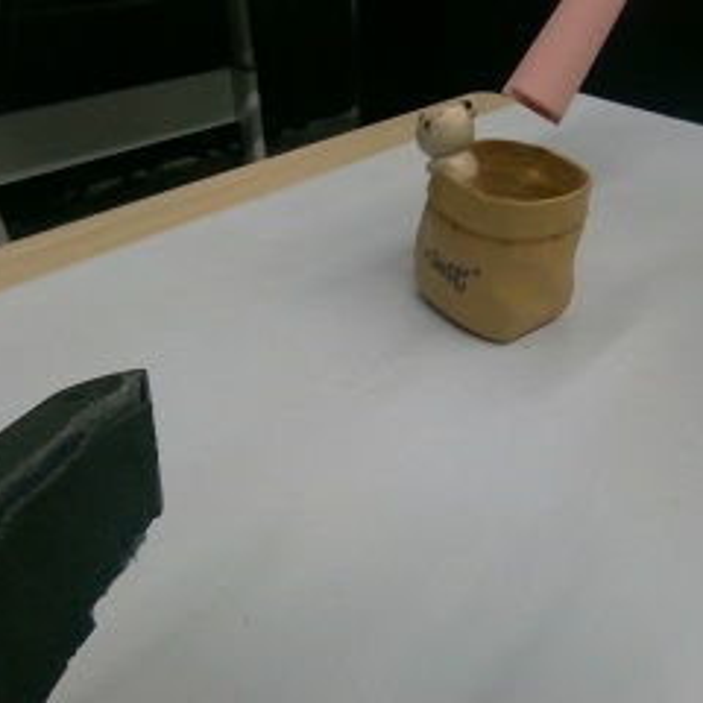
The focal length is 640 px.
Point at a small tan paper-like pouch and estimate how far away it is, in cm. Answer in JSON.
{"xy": [499, 238], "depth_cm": 28.5}
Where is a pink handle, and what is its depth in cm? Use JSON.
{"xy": [555, 65], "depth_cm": 29.0}
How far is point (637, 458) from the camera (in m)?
0.265
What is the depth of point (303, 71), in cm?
218.7
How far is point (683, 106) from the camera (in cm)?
73.4
